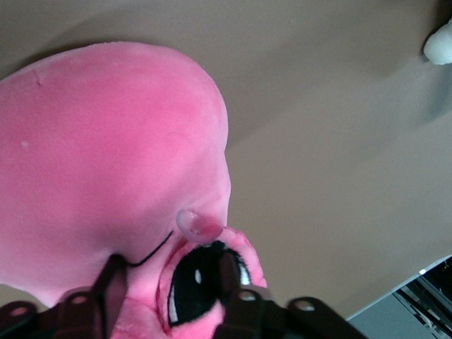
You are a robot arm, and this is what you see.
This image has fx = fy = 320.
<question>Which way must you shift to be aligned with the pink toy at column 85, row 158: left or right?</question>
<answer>left</answer>
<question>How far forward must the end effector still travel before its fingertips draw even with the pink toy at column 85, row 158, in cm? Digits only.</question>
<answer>1.9</answer>
